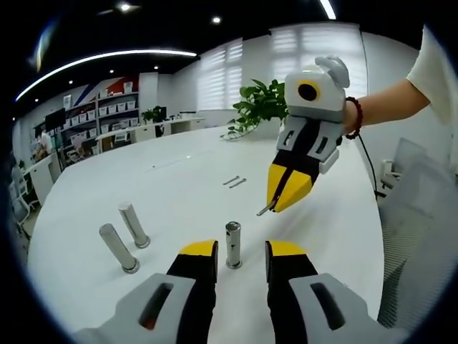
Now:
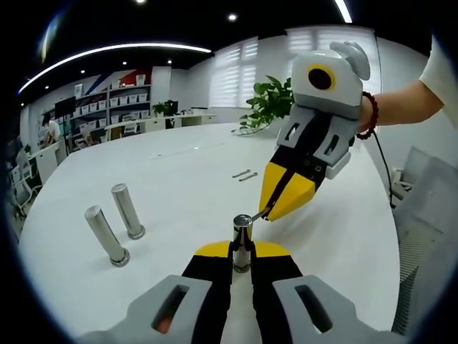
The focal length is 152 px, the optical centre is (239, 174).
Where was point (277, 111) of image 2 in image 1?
[263, 114]
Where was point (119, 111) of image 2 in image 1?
[108, 120]
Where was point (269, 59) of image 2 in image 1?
[254, 59]
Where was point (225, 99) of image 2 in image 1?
[212, 101]
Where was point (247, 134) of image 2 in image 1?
[236, 138]
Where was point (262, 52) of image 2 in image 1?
[247, 53]
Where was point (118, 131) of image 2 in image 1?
[109, 140]
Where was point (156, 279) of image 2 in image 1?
hidden
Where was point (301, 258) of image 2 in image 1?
hidden
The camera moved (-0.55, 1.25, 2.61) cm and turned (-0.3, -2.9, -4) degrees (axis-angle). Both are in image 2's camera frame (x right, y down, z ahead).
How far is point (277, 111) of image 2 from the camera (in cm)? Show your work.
Same point in image 1: (263, 114)
Lens distortion: too large to triangulate
Depth by eye ≈ 72.1 cm
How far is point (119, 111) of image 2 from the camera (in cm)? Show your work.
Same point in image 1: (108, 120)
Lens distortion: too large to triangulate
Depth by eye ≈ 327.9 cm
